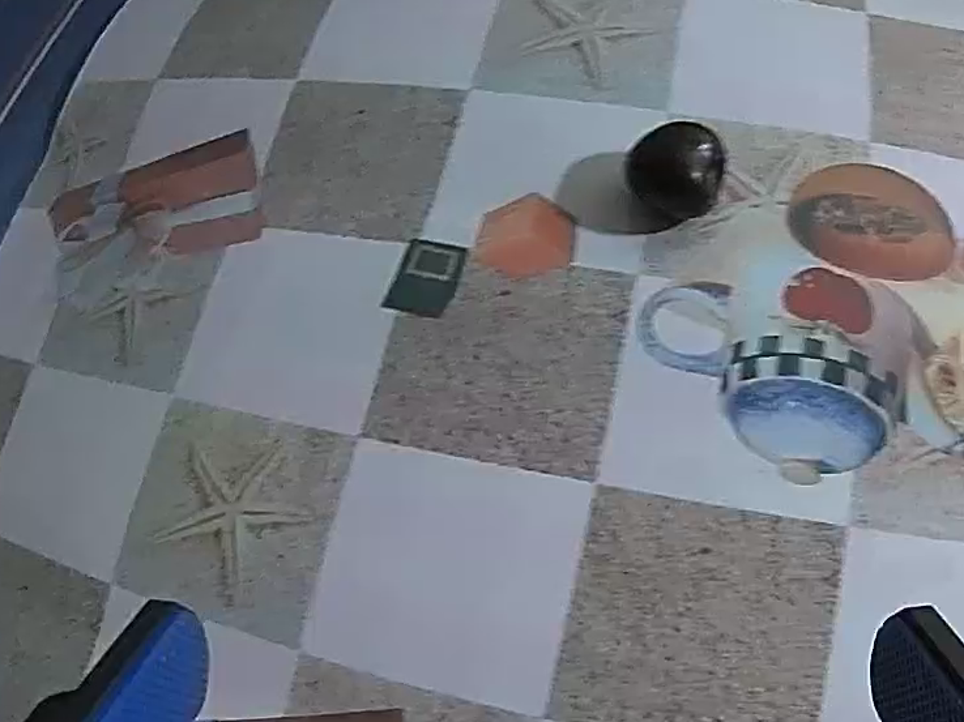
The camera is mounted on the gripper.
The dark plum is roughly 3.1 centimetres across.
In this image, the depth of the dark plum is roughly 22.0 centimetres.
